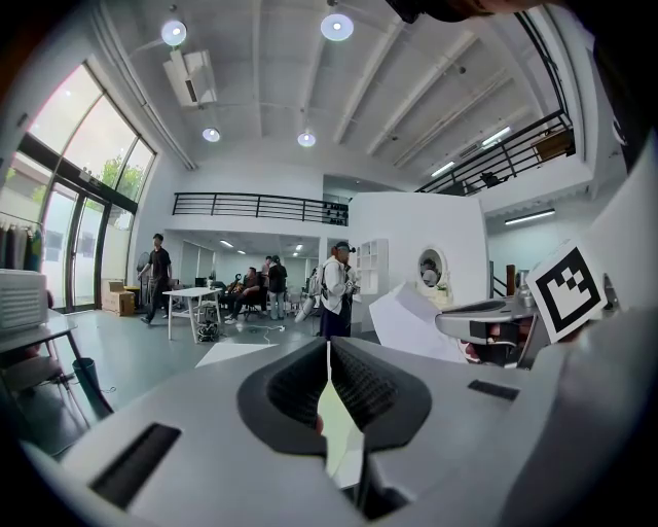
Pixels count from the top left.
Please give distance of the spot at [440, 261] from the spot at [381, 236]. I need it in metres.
1.80m
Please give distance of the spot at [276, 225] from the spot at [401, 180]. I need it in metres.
6.59m
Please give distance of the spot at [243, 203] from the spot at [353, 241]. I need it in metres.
4.39m
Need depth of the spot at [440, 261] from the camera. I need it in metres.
2.26m
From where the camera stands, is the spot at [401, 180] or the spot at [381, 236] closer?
The spot at [381, 236]
